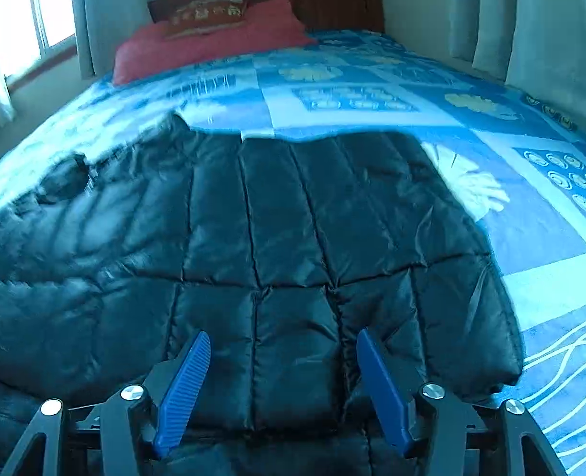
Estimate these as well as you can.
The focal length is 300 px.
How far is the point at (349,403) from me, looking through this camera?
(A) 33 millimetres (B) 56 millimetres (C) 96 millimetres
C
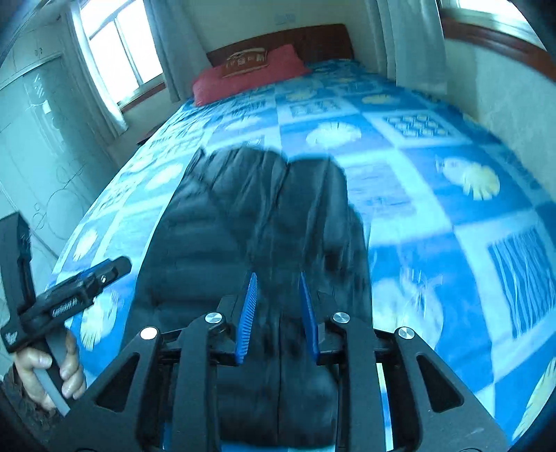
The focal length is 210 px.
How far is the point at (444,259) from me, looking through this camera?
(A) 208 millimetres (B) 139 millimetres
A
